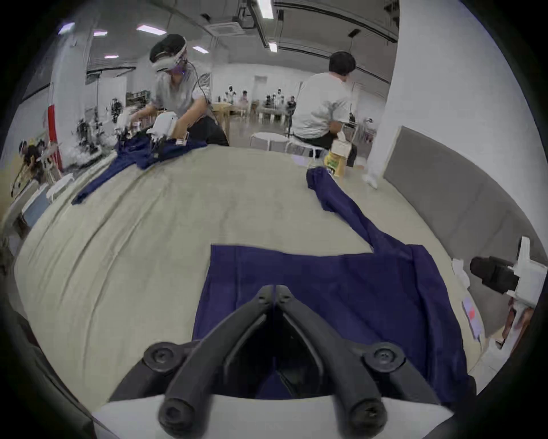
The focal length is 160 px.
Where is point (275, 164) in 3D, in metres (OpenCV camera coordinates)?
(0.004, -0.251, 0.707)

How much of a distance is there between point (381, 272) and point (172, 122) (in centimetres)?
92.0

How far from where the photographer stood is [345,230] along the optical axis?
1.374 feet

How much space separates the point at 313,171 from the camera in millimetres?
565

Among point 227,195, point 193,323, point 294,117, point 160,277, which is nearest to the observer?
point 193,323

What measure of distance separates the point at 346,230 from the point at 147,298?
0.484m

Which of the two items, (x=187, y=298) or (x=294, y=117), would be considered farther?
(x=294, y=117)

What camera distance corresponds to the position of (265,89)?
6.268 meters

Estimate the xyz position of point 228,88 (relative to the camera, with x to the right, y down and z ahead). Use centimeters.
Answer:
(-228.5, -652.8, 613.0)

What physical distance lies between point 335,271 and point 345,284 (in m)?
0.033

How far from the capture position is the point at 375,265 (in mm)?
312

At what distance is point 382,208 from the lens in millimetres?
566

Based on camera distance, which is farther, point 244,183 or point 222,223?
point 244,183

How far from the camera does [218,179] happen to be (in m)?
0.528

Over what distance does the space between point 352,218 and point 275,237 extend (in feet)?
0.781

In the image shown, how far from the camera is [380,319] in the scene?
226 millimetres

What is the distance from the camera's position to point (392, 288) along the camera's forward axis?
0.903ft

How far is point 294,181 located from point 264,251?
0.379 metres

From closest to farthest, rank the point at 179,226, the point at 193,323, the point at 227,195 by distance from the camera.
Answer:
the point at 193,323
the point at 179,226
the point at 227,195

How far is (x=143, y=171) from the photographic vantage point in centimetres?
51.9

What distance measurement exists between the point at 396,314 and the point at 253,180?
1.845 feet

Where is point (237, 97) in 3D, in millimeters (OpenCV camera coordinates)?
(-1842, -6107, 6490)

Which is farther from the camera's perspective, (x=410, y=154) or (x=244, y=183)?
(x=410, y=154)
